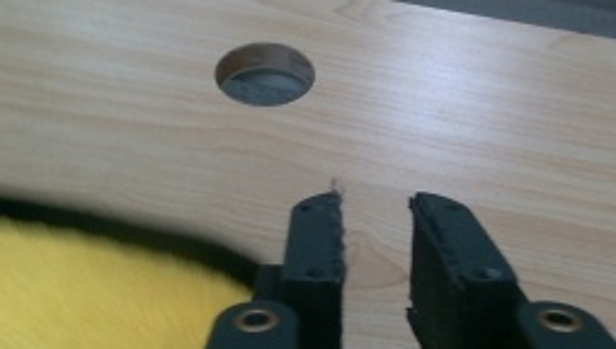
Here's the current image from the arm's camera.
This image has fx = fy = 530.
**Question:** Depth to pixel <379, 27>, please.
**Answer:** 30.1 cm

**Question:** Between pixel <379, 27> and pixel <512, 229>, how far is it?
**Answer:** 14.4 cm

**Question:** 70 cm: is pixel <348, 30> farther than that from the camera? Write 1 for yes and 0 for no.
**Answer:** 0

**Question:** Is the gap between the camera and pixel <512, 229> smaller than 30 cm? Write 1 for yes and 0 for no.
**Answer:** 1

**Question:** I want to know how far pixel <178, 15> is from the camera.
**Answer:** 30.1 cm

